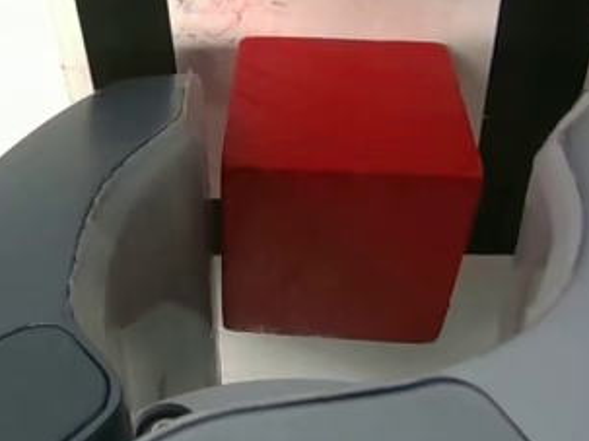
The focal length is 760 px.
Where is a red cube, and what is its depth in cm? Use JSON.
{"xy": [350, 171], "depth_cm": 11.4}
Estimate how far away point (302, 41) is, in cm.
14.5
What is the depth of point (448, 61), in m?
0.139
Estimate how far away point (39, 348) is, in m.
0.073
